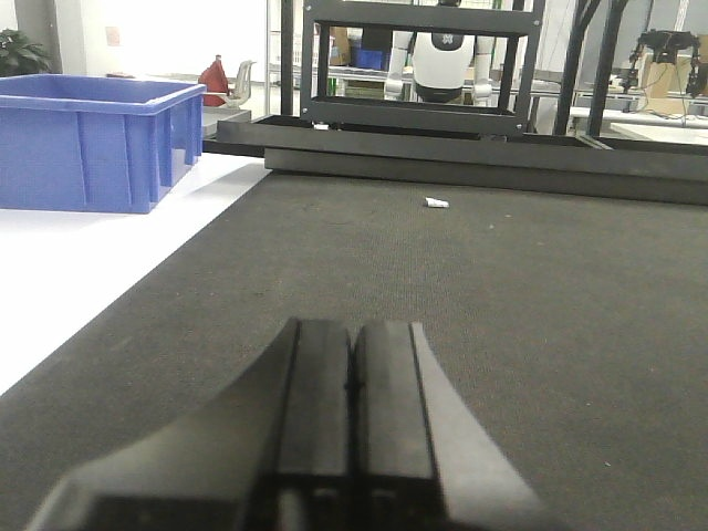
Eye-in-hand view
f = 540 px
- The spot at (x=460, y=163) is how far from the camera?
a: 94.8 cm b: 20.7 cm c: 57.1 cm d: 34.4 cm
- a
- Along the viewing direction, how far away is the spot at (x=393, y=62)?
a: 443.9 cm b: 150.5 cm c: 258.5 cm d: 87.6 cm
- c
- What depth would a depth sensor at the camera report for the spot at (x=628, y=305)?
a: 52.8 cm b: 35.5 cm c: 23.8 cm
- a
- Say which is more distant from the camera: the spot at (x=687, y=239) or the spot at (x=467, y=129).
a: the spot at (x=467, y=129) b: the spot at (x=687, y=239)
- a
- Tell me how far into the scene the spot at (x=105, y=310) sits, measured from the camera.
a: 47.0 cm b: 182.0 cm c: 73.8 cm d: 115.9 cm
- a
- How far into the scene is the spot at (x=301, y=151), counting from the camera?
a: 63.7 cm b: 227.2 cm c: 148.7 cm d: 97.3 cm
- d
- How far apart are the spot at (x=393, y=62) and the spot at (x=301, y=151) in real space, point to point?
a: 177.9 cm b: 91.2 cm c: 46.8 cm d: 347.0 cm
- a
